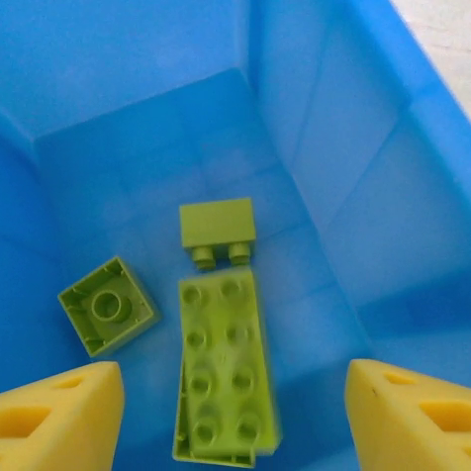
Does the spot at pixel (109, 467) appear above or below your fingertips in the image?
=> below
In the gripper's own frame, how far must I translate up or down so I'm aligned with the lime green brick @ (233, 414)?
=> 48 mm down
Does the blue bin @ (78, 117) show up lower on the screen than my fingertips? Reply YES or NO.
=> NO
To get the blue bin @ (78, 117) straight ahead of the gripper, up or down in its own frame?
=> up
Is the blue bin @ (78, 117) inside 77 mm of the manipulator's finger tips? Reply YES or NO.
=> NO
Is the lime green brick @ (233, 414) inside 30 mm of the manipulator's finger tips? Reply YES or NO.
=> NO
